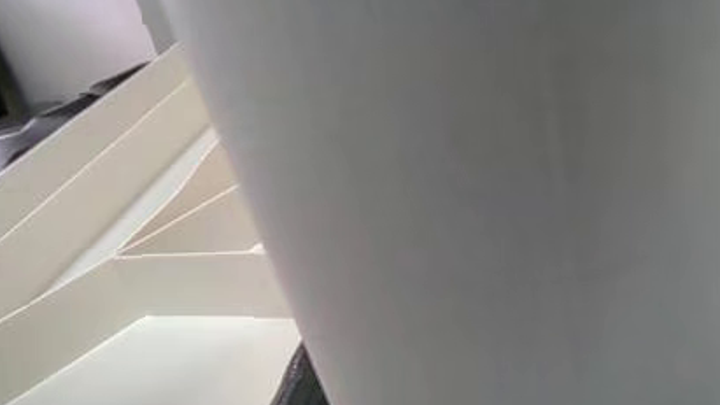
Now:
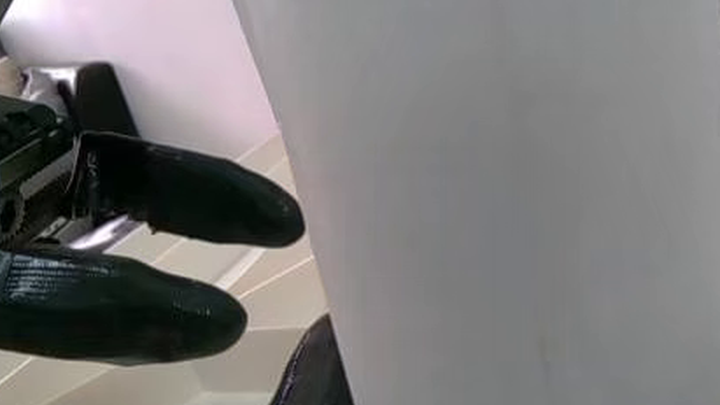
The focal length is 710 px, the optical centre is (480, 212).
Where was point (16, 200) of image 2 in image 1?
out of view
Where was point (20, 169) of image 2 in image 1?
out of view
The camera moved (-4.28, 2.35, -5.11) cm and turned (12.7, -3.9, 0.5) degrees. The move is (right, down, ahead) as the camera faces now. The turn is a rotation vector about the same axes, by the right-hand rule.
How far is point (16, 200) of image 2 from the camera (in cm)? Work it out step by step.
Same point in image 1: out of view, so can't triangulate
Estimated depth: about 18.4 cm
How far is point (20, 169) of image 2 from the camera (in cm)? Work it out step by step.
Same point in image 1: out of view, so can't triangulate
Estimated depth: about 18.2 cm
